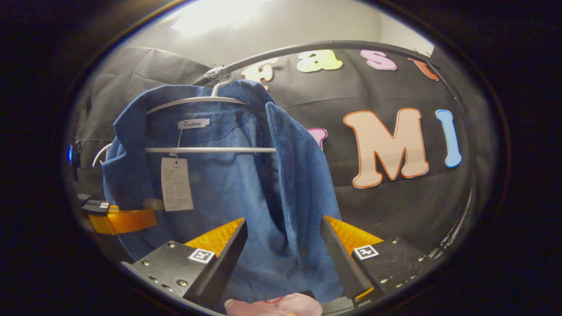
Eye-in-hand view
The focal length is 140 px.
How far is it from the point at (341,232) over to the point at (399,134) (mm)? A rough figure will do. roughly 499 mm
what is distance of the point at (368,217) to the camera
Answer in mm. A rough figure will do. roughly 397 mm
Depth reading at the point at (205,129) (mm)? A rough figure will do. roughly 191 mm
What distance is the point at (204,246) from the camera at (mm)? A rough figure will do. roughly 73 mm
